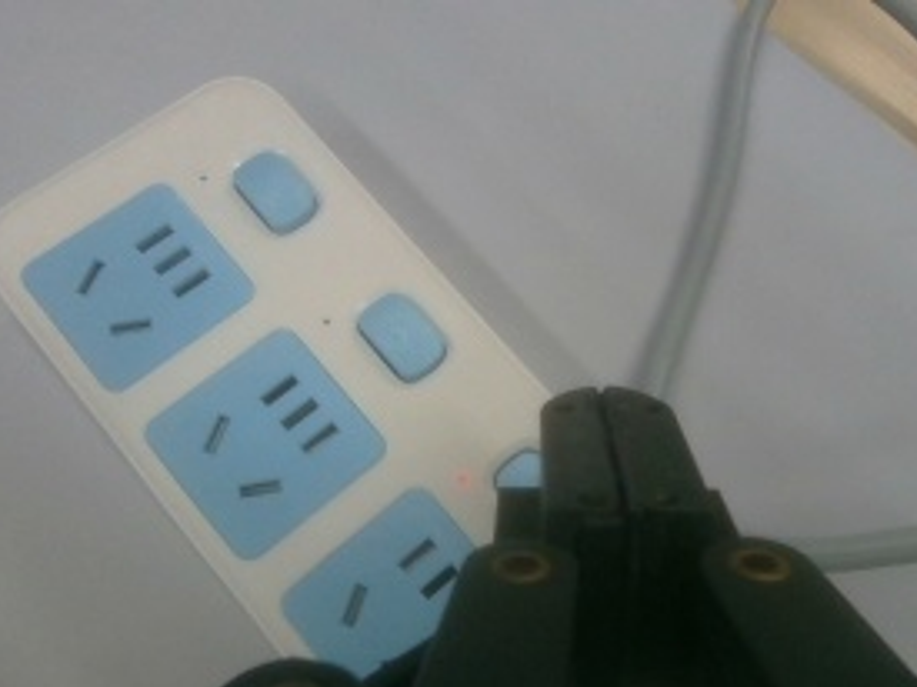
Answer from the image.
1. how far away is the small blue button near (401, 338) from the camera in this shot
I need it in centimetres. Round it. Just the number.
15
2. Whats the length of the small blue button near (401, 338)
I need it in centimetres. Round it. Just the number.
2
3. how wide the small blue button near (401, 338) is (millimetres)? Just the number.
12
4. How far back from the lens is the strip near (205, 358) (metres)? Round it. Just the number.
0.14
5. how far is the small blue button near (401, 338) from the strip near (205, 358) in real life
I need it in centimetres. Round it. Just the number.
4
